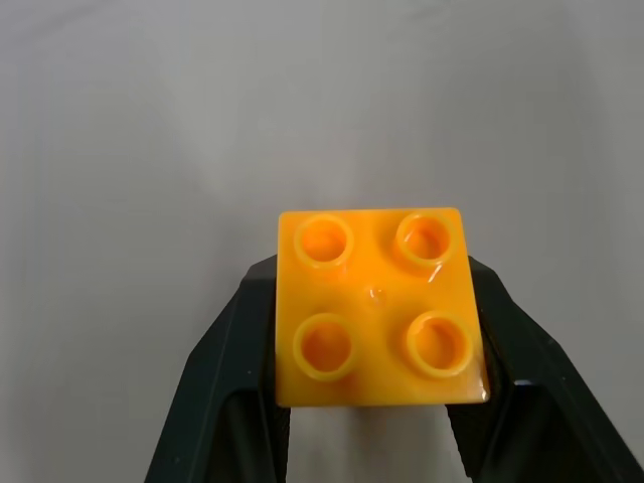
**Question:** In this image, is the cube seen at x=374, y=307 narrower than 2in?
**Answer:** Yes.

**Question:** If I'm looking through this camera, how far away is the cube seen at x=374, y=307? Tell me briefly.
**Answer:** Looking through the camera, the cube seen at x=374, y=307 is about 67mm away.

